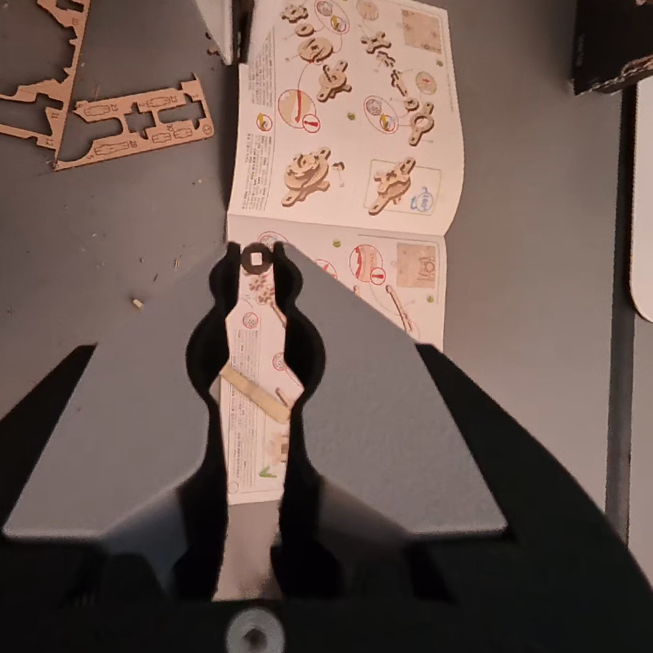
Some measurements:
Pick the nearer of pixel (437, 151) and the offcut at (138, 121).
the offcut at (138, 121)

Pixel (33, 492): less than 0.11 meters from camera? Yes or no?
yes

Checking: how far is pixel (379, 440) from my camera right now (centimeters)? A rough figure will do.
8 centimeters

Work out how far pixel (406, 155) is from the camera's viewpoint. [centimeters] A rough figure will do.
29 centimeters

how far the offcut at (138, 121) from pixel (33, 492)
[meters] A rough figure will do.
0.22 meters

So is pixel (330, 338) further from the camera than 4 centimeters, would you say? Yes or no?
yes

